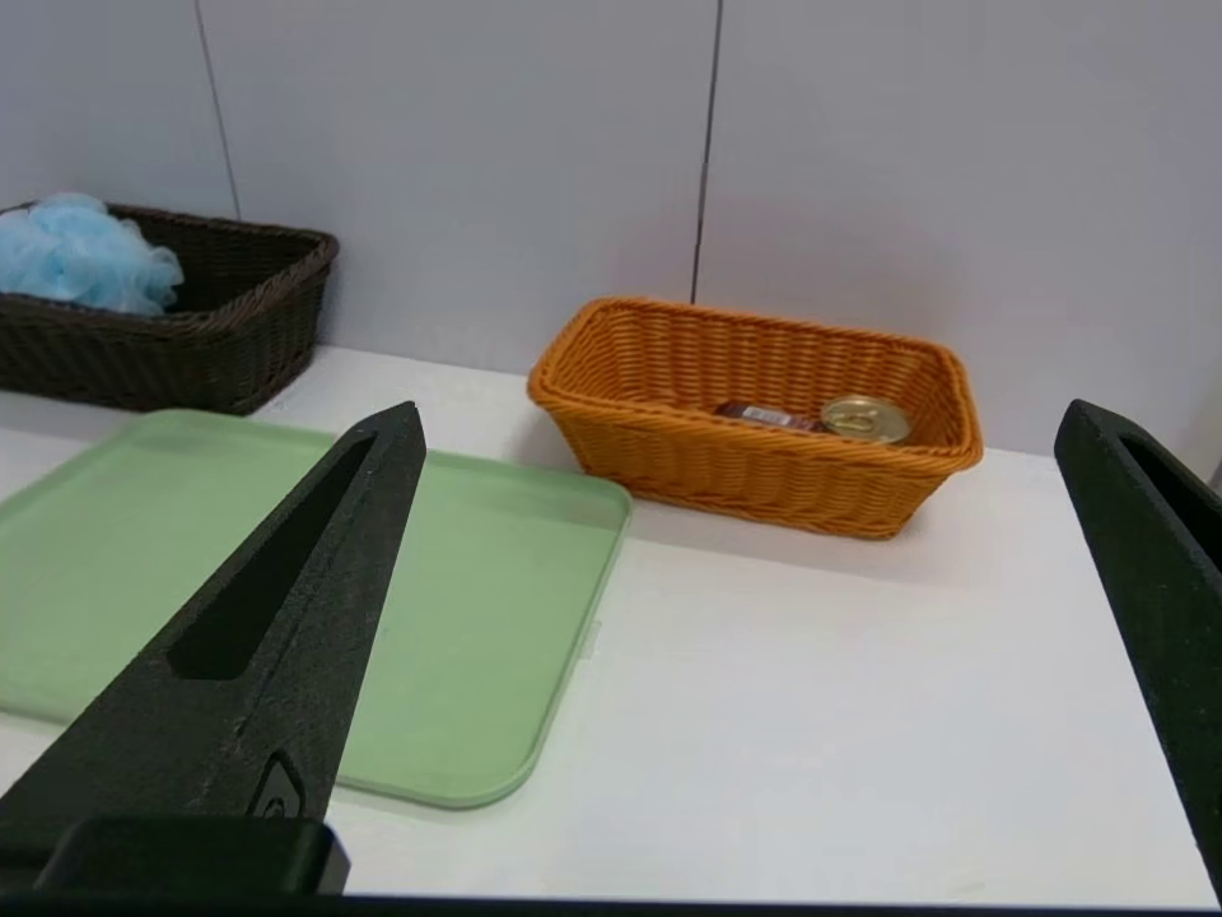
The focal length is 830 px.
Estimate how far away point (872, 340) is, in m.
0.647
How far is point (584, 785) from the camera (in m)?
0.384
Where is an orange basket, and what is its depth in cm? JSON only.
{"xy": [651, 358], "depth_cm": 67.9}
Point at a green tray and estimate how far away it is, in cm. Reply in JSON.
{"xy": [5, 622], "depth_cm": 44.0}
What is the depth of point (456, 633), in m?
0.458
